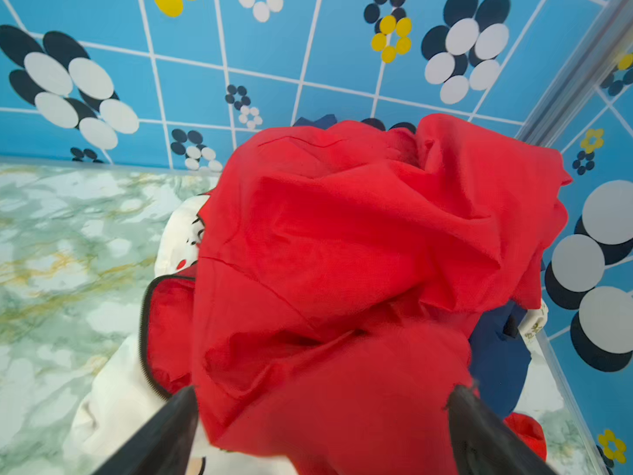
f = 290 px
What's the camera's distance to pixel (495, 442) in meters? ~0.069 m
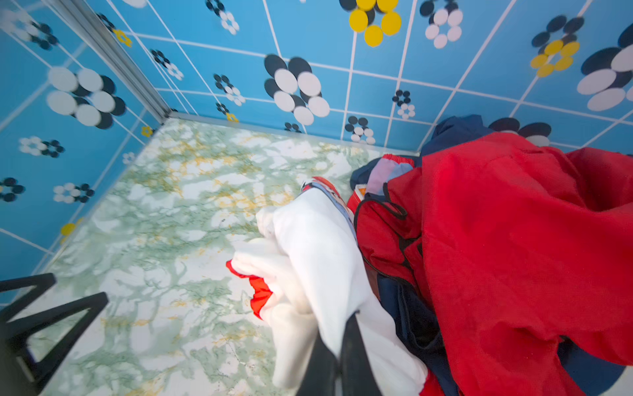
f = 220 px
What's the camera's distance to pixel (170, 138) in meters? ~0.611 m
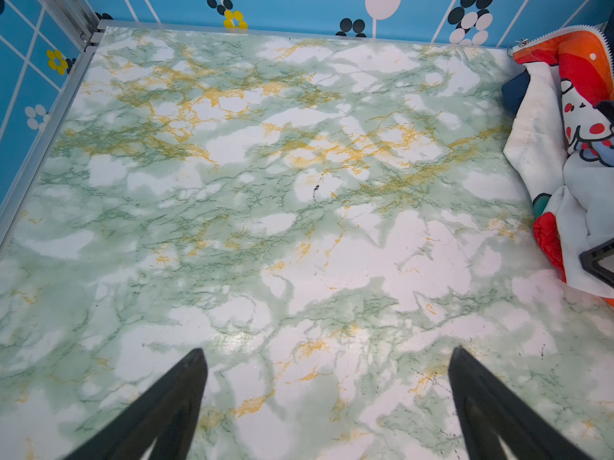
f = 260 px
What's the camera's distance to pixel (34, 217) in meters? ~0.299 m
